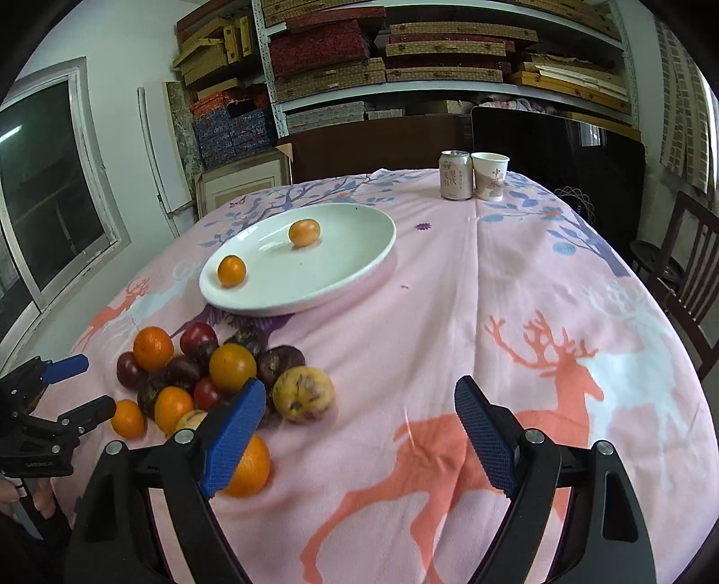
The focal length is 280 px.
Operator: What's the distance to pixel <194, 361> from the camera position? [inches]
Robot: 7.8 inches
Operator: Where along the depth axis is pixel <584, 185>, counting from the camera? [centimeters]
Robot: 86.8 centimeters
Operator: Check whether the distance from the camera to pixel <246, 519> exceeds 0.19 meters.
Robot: nope
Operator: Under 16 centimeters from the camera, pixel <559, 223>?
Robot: nope
